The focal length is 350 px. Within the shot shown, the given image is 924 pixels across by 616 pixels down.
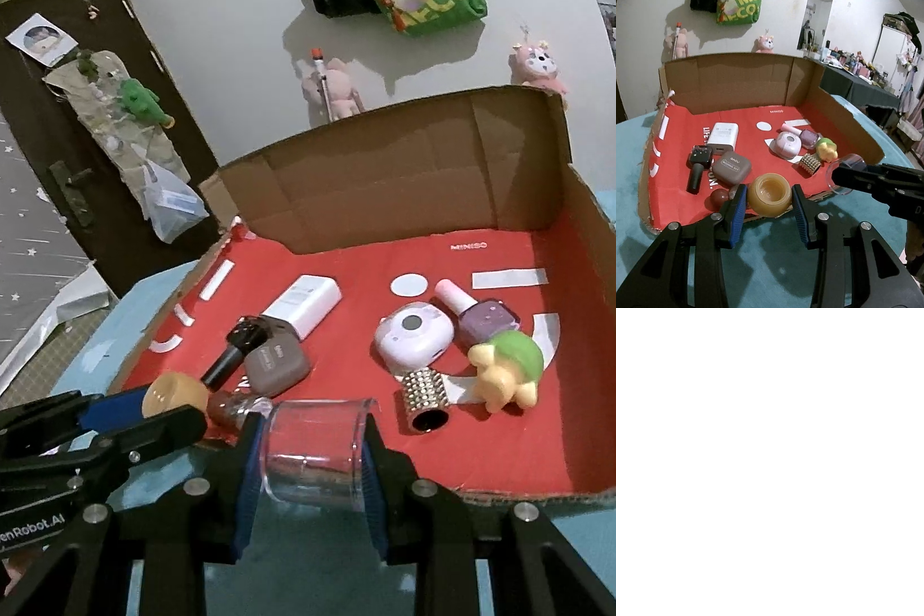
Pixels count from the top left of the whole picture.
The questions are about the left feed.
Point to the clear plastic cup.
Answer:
[316,452]

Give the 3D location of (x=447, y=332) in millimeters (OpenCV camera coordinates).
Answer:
(89, 15, 209)

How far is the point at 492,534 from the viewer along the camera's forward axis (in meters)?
0.058

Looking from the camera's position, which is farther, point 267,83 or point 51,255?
point 267,83

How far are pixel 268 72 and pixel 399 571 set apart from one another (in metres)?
1.480

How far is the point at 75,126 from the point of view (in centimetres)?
88.1

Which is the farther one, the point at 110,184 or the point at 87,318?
the point at 110,184

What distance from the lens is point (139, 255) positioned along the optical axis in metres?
1.143

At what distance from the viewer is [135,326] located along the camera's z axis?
48.2cm

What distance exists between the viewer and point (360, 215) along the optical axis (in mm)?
347

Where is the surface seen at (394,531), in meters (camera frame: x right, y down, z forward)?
(0.020, 0.050, 0.064)

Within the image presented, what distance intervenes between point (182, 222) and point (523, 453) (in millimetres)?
1250

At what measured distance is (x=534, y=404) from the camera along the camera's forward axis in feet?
0.486

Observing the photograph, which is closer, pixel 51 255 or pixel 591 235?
pixel 591 235

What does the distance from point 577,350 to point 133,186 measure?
51.46 inches

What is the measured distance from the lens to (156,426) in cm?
13.2

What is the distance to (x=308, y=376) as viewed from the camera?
25.2 centimetres

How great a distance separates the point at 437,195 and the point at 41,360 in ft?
3.366
